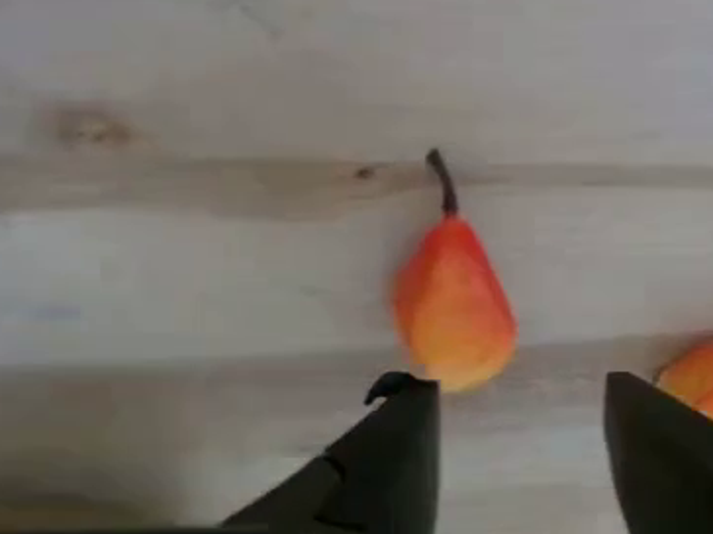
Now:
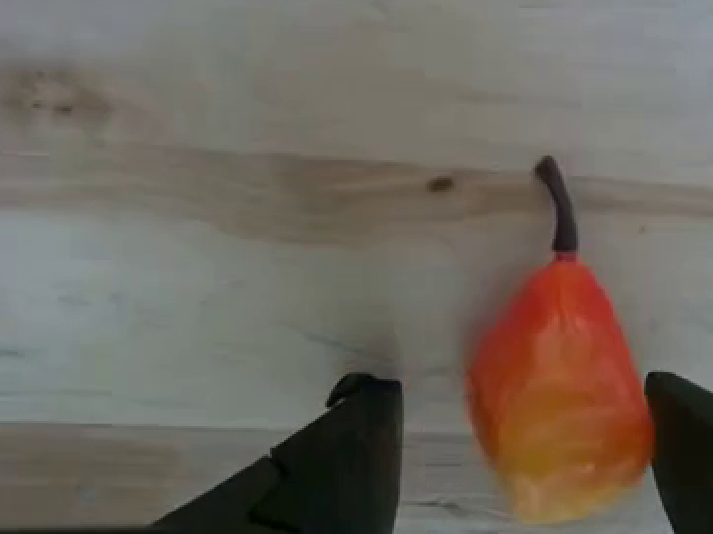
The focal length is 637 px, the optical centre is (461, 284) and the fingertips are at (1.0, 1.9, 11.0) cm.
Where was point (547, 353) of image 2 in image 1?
[441, 274]
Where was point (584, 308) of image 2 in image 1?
[465, 249]
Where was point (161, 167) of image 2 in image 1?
[170, 174]
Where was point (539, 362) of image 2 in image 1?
[436, 281]
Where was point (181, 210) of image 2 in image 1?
[186, 203]
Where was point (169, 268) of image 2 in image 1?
[180, 245]
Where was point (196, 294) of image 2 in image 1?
[200, 263]
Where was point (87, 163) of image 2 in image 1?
[117, 174]
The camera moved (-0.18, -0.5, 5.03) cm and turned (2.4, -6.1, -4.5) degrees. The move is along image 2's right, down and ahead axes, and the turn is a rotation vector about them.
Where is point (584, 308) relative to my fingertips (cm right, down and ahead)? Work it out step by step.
Same point in image 1: (465, 249)
Lens distortion: small
With the camera's turn undone = (465, 249) rotated by (-2.4, 6.1, 4.5) degrees = (535, 279)
Disparity in x = 535 - 584 = -49 px
Pixels from centre = 535 - 461 = 74 px
Depth = (focal length * move right - pixels from centre * move ahead) / disparity = (637 * (-0.18) - 74 * 5.03) / (-49) = (-114.66 - 372.22) / (-49) = -486.88 / (-49) = 9.9 cm
Right of the camera = (x - centre x) * depth / focal length = (584 - 461) * 9.9 / 637 = 1.9 cm
Down from the camera = (y - centre y) * depth / focal length = (308 - 284) * 9.9 / 637 = 0.4 cm
Offset = (right, down, depth) - fingertips = (1.9, 0.4, 9.9) - (1.0, 1.9, 11.0) = (0.9, -1.5, -1.1) cm
Would the fingertips close on that exact spot? maybe
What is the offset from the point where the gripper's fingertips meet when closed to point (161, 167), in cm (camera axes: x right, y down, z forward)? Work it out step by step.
Same point in image 1: (170, 174)
Lens distortion: small
With the camera's turn undone = (170, 174) rotated by (-2.4, 6.1, 4.5) degrees = (258, 186)
Disparity in x = 258 - 161 = 97 px
Pixels from centre = 258 - 461 = -203 px
Depth = (focal length * move right - pixels from centre * move ahead) / disparity = (637 * (-0.18) - (-203) * 5.03) / 97 = (-114.66 - (-1021.09)) / 97 = 906.43 / 97 = 9.3 cm
Right of the camera = (x - centre x) * depth / focal length = (161 - 461) * 9.3 / 637 = -4.4 cm
Down from the camera = (y - centre y) * depth / focal length = (167 - 284) * 9.3 / 637 = -1.7 cm
Offset = (right, down, depth) - fingertips = (-4.4, -1.7, 9.3) - (1.0, 1.9, 11.0) = (-5.4, -3.6, -1.7) cm
Would the fingertips close on that exact spot? no
